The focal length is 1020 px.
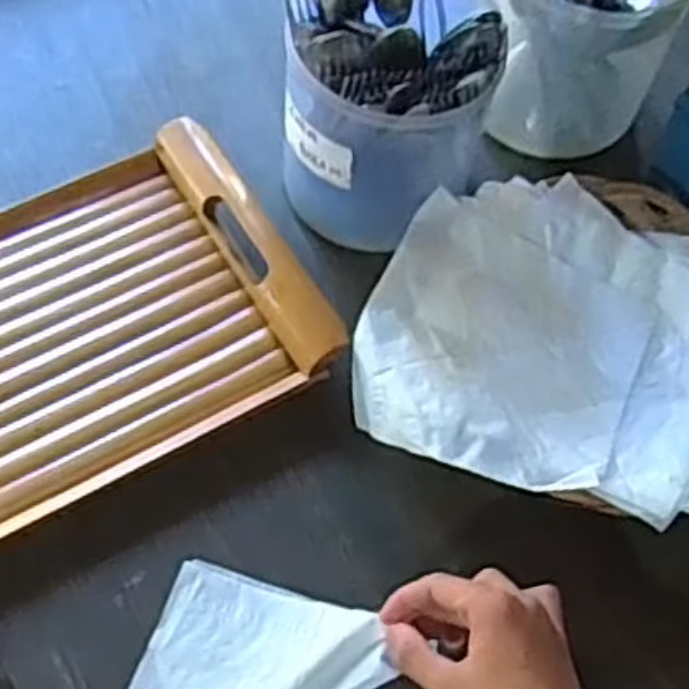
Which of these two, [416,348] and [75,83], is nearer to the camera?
[416,348]

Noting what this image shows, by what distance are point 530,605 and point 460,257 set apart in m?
0.25

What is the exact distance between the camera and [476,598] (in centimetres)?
54.1

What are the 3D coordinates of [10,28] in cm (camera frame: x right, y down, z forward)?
(-27.5, -25.7, 86.0)

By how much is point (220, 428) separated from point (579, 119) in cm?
36.9

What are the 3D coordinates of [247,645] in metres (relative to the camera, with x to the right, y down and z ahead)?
(-0.057, 0.179, 0.587)

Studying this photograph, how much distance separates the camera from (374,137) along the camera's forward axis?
2.161 ft

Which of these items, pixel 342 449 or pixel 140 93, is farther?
pixel 140 93

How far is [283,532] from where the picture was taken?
2.086ft

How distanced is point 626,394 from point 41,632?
1.309 feet

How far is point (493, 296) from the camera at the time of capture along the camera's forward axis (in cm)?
69.4

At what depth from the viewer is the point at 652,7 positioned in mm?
716

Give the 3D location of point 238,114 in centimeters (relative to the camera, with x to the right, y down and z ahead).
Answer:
(-8.3, -17.4, 81.0)

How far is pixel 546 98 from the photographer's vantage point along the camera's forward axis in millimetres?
799

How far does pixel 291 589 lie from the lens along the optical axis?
2.005 ft

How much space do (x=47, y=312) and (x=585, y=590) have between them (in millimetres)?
403

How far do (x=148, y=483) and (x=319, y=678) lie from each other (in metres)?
0.16

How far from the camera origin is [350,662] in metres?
0.58

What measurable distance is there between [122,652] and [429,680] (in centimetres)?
18.3

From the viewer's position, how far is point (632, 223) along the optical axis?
739 mm
